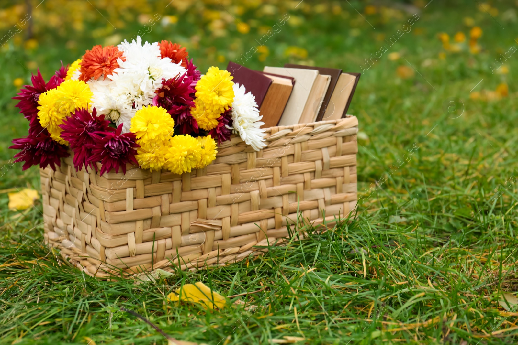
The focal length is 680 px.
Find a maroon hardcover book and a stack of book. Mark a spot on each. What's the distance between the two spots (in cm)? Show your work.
Maroon hardcover book: pixel (250, 80), depth ≈ 100.0 cm
Stack of book: pixel (297, 92), depth ≈ 101.6 cm
Offset across the image ≈ 7.2 cm
Depth offset = 101.6 - 100.0 = 1.6 cm
Distance = √(offset across the image² + depth offset²) = √(7.2² + 1.6²) = 7.4 cm
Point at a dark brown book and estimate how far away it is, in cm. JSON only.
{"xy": [331, 84], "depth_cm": 100.6}
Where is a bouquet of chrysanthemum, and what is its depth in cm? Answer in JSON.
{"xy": [134, 111], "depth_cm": 86.6}
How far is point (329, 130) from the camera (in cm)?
98.6
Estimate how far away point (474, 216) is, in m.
1.034
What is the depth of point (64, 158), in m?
0.944
